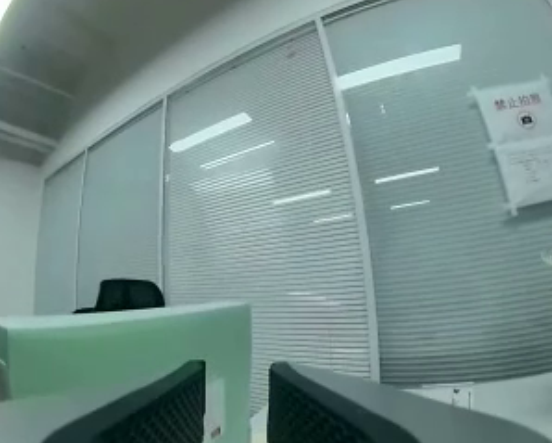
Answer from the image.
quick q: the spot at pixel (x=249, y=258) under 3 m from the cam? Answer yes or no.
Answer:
Yes
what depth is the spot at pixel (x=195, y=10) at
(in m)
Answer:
1.73
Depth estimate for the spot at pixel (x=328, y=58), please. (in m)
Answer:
1.19
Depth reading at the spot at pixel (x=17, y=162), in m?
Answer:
2.46
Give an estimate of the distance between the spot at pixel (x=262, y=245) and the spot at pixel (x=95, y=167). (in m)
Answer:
1.71
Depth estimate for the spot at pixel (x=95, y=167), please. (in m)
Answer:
1.99
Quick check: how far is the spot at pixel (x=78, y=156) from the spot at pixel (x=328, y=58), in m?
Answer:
2.30
